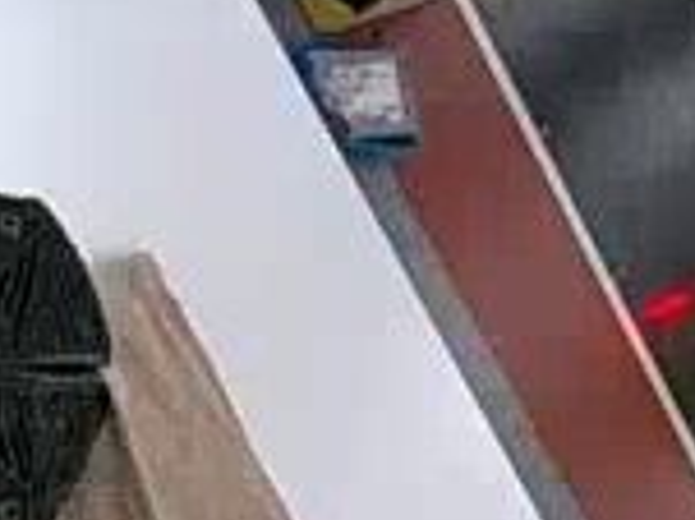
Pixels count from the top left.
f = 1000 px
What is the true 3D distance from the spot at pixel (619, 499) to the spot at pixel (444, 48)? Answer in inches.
51.4 inches

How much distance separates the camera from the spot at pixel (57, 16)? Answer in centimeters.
38.7 centimeters

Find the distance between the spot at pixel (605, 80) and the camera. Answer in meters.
3.935 meters

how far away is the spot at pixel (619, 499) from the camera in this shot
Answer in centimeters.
254.7 centimeters

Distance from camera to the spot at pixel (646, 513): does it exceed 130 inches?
no

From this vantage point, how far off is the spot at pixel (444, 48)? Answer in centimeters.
277.3 centimeters

